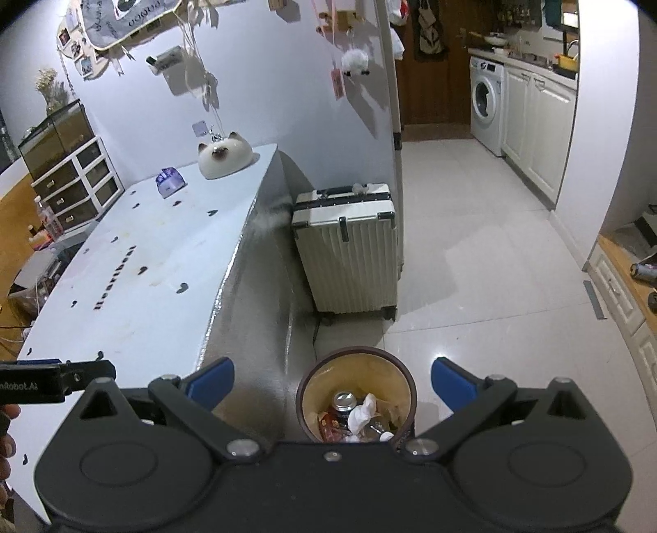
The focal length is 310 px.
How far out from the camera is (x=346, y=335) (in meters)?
1.29

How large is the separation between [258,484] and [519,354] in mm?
1311

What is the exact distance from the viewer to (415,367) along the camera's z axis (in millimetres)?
1138

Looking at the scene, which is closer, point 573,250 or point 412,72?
point 573,250

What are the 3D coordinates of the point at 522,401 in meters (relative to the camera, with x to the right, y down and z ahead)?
(0.055, 0.034, 0.073)

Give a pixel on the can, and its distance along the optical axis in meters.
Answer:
(343, 400), 0.705 meters

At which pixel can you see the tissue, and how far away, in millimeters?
(361,414), 638 millimeters

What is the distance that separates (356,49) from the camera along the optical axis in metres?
0.71

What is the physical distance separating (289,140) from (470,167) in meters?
1.73

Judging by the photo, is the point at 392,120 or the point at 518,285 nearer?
the point at 392,120

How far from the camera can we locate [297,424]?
815 millimetres

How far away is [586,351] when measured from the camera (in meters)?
0.99

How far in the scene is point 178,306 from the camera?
1.642 ft

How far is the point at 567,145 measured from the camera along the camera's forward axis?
1.21 meters

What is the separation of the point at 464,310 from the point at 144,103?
156.8cm

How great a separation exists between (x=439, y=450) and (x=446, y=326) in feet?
4.18

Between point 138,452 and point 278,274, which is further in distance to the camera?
point 278,274

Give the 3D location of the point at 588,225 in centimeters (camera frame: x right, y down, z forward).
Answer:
(133.0, -31.5, 117.4)

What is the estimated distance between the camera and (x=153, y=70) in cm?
68.9
